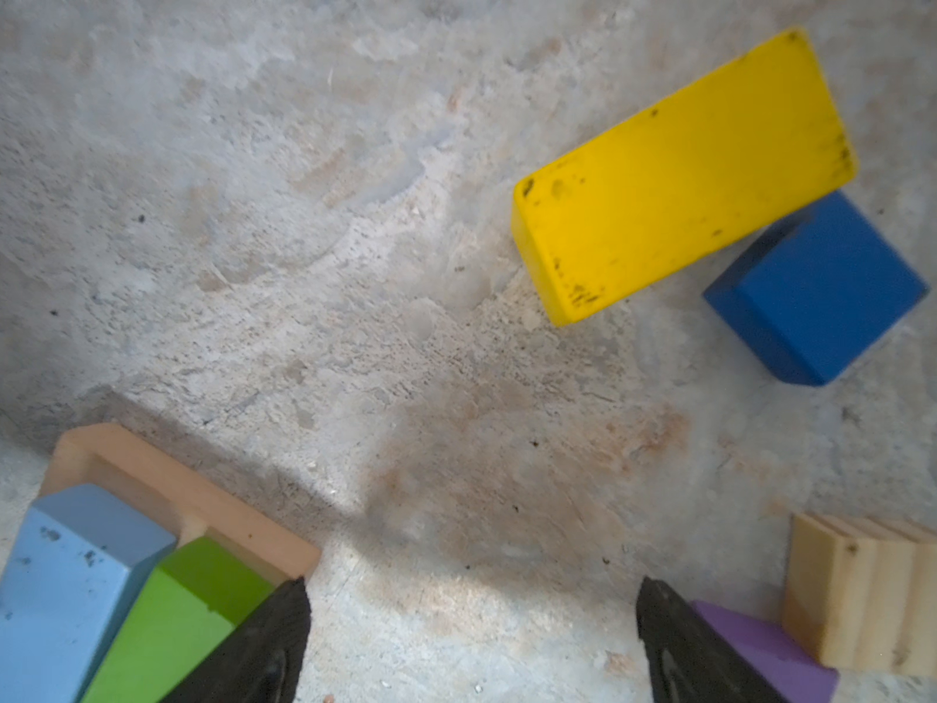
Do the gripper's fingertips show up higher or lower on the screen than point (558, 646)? The gripper's fingertips are higher in the picture.
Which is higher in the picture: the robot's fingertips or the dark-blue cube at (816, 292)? The dark-blue cube at (816, 292) is higher in the picture.
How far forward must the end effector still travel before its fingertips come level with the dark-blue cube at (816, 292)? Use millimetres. Close to 22 millimetres.
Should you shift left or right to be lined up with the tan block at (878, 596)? Hmm, right.
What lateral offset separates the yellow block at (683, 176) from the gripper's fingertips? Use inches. Approximately 1.6 inches right.
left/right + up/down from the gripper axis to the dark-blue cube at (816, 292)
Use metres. It's 0.077 metres right and 0.065 metres up in the gripper's frame.
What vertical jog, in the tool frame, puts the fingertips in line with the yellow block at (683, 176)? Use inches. The up/down move of the end effector in its own frame that lines it up with the yellow block at (683, 176) is 3.4 inches up.
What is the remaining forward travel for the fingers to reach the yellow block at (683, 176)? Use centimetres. 2.1 centimetres in the pointing direction.
